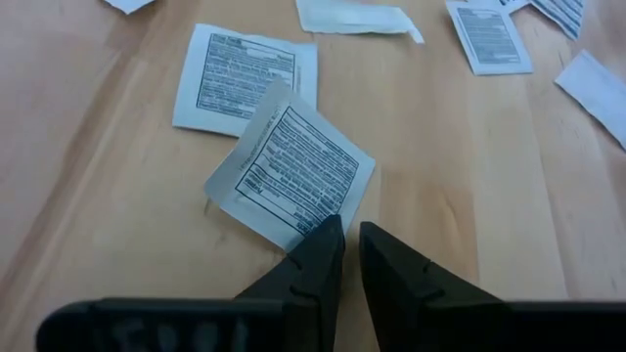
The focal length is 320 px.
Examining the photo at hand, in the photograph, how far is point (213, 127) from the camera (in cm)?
10.7

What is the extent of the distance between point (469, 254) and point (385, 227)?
34mm

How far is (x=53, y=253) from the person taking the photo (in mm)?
85

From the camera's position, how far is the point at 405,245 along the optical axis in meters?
0.084

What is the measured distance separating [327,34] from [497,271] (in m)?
0.115

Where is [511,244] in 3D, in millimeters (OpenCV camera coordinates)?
(76, 26, 123)

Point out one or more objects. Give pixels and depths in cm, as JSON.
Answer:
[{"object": "square printed packet", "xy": [291, 163], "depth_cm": 10.5}]

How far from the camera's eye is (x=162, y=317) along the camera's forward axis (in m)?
0.035

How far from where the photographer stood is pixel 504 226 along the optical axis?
12.4cm

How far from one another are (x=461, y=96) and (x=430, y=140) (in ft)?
0.100

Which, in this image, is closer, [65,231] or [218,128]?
[65,231]

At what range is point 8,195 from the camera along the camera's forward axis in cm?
8.6

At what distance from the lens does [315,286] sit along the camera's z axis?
64 millimetres

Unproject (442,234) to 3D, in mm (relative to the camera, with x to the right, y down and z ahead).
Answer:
(46, 20, 116)

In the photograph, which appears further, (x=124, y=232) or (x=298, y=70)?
(x=298, y=70)

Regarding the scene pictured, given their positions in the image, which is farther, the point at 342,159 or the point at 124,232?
the point at 342,159

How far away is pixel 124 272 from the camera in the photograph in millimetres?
87

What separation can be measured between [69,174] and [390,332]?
0.323 feet
